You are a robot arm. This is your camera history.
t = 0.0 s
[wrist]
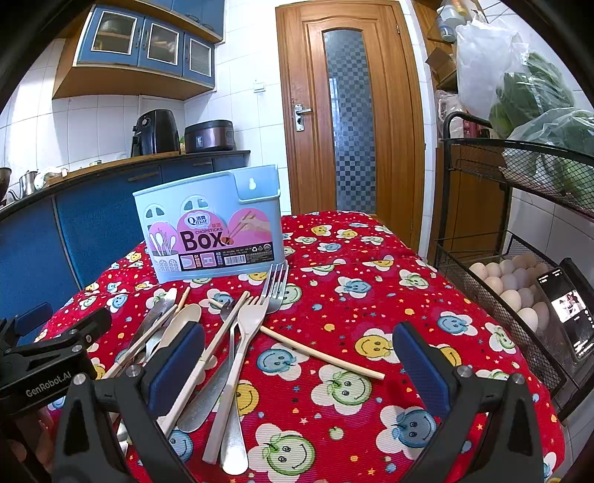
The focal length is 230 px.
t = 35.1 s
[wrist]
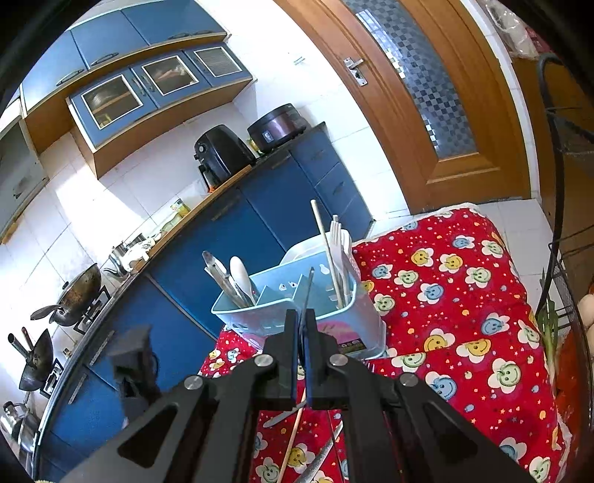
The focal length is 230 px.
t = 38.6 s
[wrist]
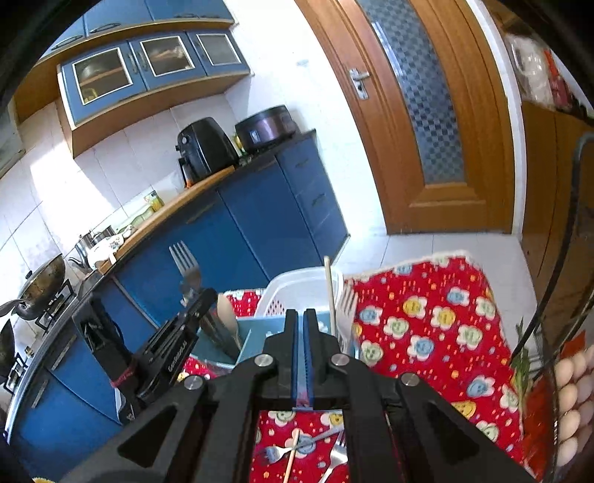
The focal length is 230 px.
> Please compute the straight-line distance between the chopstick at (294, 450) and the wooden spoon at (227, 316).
193 millimetres
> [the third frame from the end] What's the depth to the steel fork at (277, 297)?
236 millimetres
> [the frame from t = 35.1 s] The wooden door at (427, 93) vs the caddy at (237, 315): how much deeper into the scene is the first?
519 millimetres
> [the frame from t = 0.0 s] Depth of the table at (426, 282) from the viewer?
237 millimetres
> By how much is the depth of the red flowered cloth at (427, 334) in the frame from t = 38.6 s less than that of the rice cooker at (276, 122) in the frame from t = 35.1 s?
798 millimetres
